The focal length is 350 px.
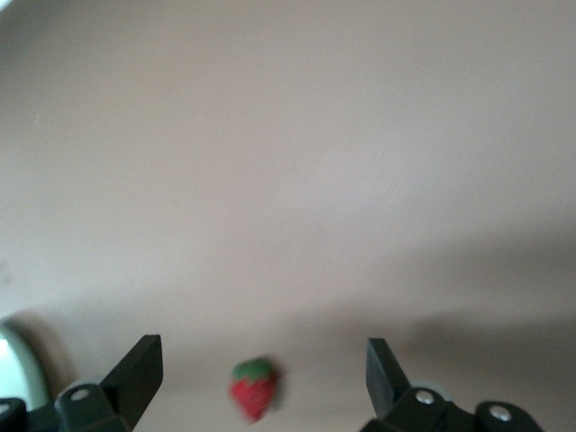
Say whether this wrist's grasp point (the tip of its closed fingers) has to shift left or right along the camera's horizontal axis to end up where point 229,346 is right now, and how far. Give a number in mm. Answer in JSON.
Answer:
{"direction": "left", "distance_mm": 35}

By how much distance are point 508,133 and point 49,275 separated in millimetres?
412

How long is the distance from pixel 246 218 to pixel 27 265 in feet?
0.915

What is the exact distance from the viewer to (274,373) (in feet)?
0.808

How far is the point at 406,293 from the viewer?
0.208 m

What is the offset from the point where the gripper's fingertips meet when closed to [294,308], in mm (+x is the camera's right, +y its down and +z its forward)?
(14, 3, 75)

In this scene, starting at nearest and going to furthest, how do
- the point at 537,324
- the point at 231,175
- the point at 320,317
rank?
the point at 537,324
the point at 320,317
the point at 231,175

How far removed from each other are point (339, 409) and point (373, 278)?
0.301ft

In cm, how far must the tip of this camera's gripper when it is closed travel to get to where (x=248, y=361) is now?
10.2

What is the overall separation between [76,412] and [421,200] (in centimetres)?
18.5

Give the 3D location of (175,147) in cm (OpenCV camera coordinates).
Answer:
(-9.2, -5.6, 27.7)

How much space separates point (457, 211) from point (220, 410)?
0.225 metres

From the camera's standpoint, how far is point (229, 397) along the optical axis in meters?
0.263

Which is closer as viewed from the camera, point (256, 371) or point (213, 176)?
point (256, 371)

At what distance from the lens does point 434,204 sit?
0.656 ft

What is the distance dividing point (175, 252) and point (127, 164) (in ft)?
0.296

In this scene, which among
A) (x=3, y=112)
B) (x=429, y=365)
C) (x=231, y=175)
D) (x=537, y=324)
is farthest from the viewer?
(x=3, y=112)

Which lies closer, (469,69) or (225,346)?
(469,69)

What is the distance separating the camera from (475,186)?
7.53 inches

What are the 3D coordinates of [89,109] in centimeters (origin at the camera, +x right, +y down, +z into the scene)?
(-18.5, -9.9, 31.8)

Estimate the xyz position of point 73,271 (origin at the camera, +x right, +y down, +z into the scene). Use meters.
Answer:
(-0.211, 0.053, 0.336)

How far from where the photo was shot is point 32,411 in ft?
0.346

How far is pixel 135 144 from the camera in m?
0.295

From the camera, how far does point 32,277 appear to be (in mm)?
364

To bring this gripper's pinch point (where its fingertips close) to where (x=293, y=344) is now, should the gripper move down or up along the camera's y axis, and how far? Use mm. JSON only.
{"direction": "down", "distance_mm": 28}

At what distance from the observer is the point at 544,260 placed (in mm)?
178

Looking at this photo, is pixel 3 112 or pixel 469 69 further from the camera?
pixel 3 112
